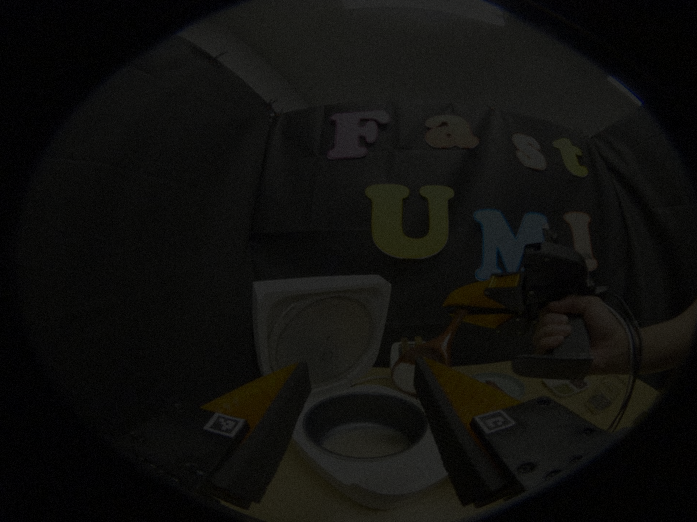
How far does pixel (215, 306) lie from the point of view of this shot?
~29.7 in
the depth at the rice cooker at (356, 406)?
~16.0 in
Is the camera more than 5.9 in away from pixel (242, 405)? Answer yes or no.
no
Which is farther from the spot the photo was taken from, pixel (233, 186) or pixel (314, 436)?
pixel (233, 186)
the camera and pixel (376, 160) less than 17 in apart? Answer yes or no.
no
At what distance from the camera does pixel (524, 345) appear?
~28.2 in
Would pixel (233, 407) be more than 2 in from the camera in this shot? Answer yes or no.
yes
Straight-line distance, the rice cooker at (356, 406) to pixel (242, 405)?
~17.0 in
